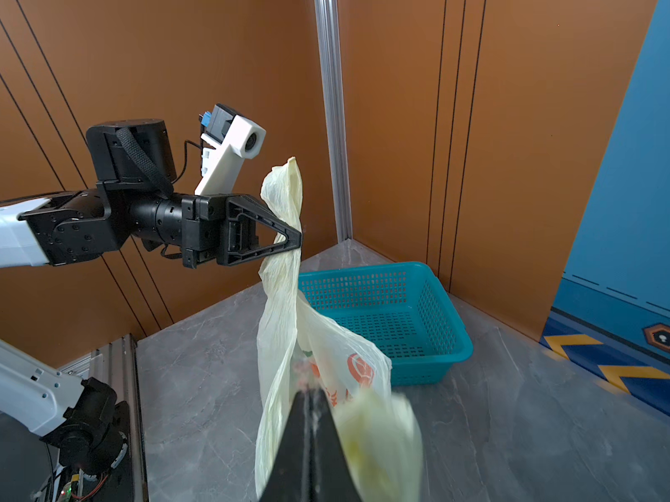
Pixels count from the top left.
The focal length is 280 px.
| the surface at x=124, y=373 vs the surface at x=570, y=84 nearer camera | the surface at x=570, y=84 |
| how much farther the surface at x=323, y=239 is than the surface at x=435, y=280 | 38.1 cm |
| the surface at x=549, y=29 distance from lens | 43.9 cm |
| Distance (the surface at x=11, y=452, the surface at x=505, y=409) | 91.0 cm |
